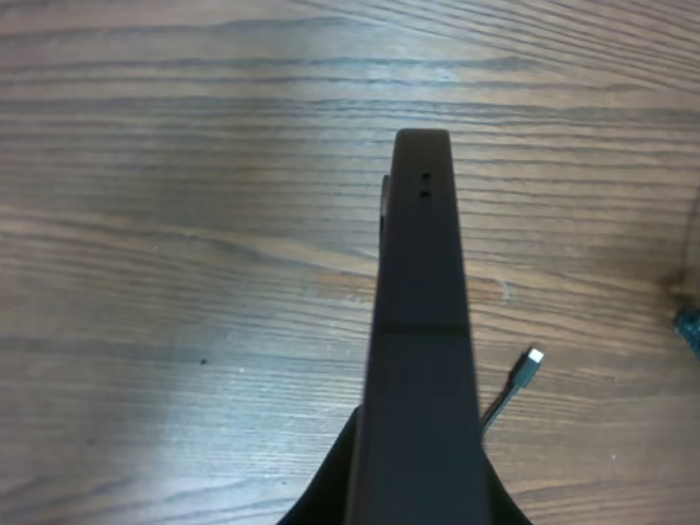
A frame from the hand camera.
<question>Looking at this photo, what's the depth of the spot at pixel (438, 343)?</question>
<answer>2.9 inches</answer>
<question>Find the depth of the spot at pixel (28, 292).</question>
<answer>10.5 inches</answer>
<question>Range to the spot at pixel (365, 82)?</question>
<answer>9.9 inches</answer>
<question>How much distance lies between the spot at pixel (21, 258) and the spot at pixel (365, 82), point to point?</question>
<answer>8.0 inches</answer>
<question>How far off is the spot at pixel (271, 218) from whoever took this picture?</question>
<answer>10.5 inches</answer>
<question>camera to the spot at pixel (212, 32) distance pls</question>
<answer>9.4 inches</answer>
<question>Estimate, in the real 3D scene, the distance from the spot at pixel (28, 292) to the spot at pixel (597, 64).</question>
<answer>13.4 inches</answer>
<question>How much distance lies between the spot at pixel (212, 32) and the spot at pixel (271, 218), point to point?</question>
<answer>3.8 inches</answer>
